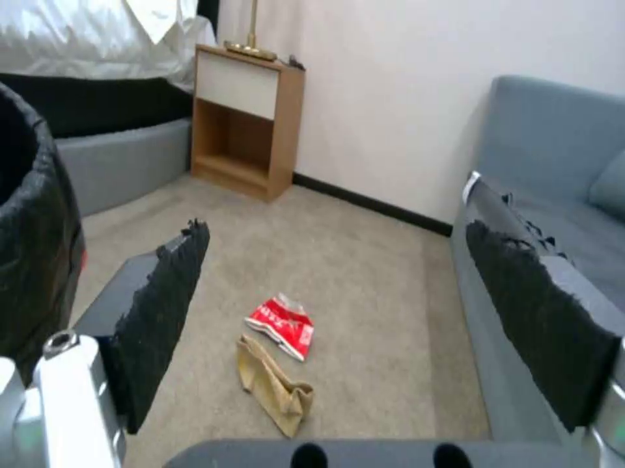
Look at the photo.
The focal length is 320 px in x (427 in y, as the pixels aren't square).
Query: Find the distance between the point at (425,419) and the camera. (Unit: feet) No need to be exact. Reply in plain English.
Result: The point at (425,419) is at a depth of 2 ft.
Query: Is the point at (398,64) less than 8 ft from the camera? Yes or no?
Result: Yes.
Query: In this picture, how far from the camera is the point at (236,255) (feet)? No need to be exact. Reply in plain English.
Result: Seen from the camera, the point at (236,255) lies at a depth of 3 ft.
